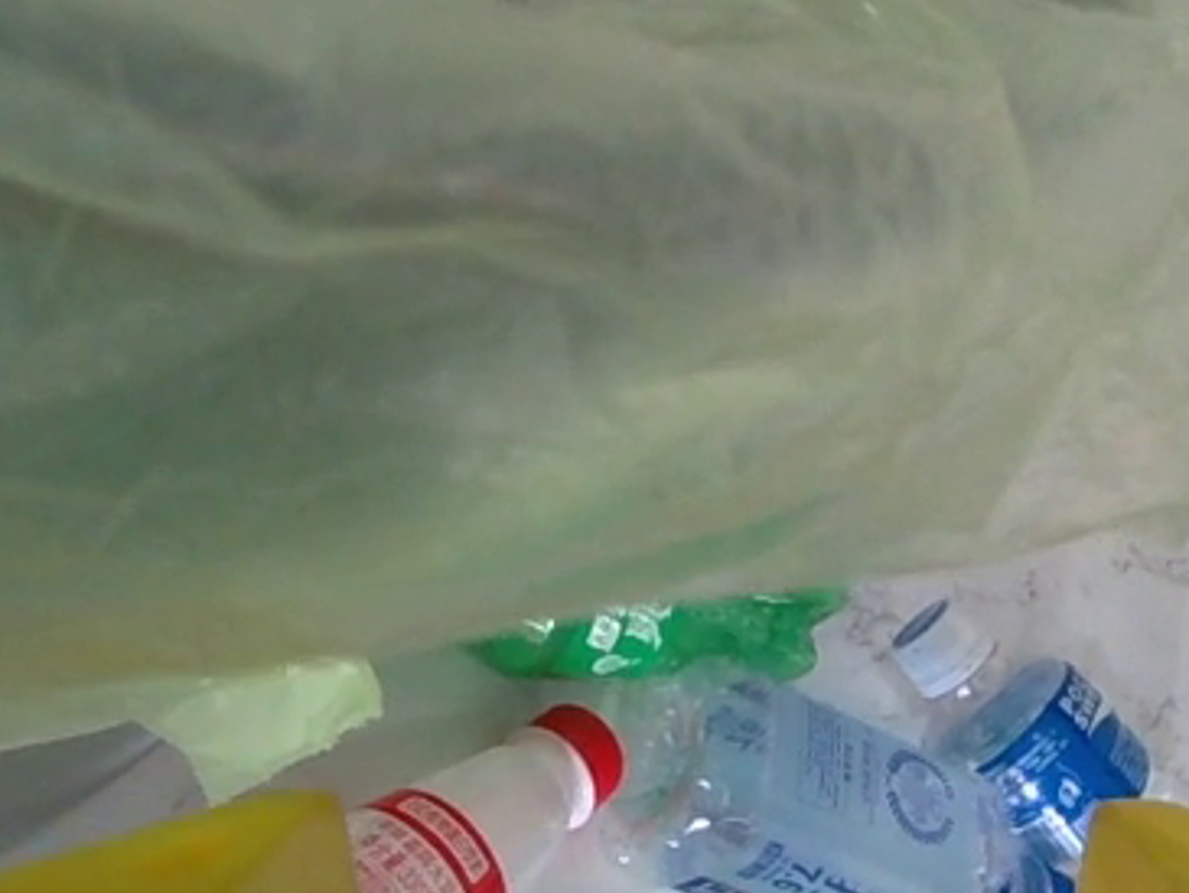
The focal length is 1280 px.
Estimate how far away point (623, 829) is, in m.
0.38
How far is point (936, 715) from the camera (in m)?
0.48
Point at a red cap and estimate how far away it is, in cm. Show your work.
Pixel: (568, 721)
Opposite edges: (557, 705), (618, 785)
Apparent size = sqrt((618 - 557)**2 + (785 - 705)**2) = 101 px
Physical size ~ 2.8 cm
Depth = focal length * physical size / apparent size = 1280 * 2.8 / 101 = 35.5 cm
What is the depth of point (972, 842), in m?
0.38
